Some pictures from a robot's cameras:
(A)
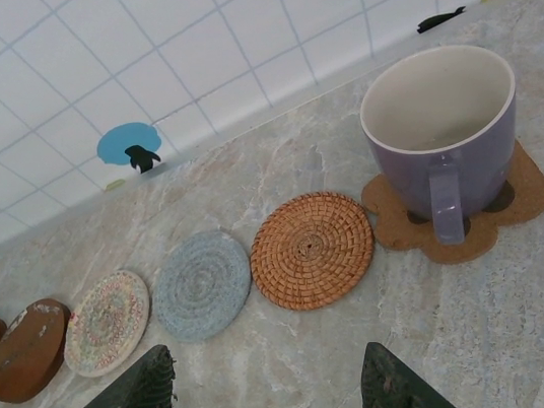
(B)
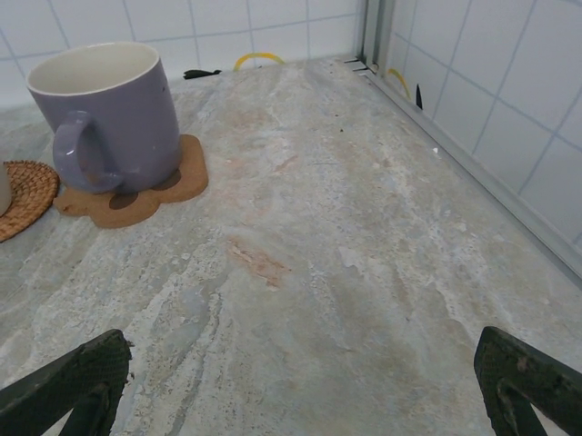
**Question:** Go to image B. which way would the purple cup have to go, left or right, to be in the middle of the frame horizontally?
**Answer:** Right.

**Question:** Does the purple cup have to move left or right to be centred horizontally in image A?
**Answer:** Left.

